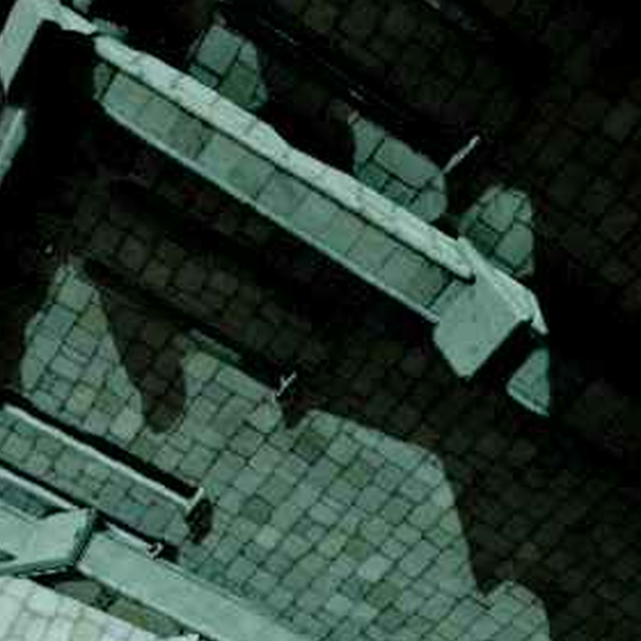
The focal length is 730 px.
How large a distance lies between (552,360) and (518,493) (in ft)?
7.35

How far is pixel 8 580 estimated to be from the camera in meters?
9.04

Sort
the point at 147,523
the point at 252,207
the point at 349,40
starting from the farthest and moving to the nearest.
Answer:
the point at 147,523 → the point at 252,207 → the point at 349,40

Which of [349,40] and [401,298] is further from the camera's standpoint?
[401,298]

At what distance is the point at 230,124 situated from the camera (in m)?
6.52

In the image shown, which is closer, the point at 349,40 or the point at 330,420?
the point at 349,40

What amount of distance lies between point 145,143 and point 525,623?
6.91m

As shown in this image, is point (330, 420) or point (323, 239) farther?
point (330, 420)

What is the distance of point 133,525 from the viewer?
938 cm

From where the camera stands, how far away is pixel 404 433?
810 centimetres

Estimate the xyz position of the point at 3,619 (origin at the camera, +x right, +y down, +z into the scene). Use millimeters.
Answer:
(-3296, 3005, 8745)

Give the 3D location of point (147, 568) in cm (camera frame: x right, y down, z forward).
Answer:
(-195, 274, 938)

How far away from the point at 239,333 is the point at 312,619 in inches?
157

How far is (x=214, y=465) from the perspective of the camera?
8762 mm

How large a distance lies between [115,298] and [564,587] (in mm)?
5847

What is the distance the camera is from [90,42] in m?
5.79

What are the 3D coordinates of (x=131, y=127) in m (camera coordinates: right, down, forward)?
(-1.59, -1.67, 6.13)

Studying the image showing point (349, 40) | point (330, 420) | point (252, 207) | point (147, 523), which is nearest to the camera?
point (349, 40)

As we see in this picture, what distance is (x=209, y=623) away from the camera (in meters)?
9.35

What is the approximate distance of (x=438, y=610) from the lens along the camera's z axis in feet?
30.4

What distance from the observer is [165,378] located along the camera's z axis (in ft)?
26.8

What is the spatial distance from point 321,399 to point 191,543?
8.83ft

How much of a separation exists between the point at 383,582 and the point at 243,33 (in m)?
6.43
